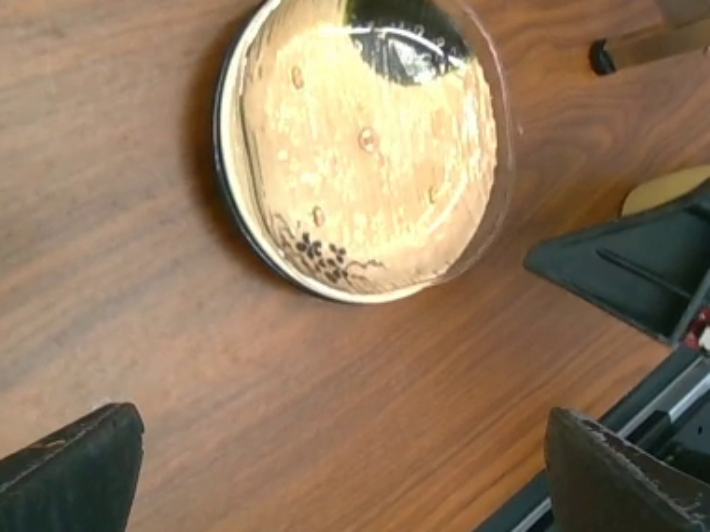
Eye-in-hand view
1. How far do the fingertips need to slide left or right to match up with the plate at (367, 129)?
0.1in right
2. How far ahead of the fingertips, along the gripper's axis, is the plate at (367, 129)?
8.5in
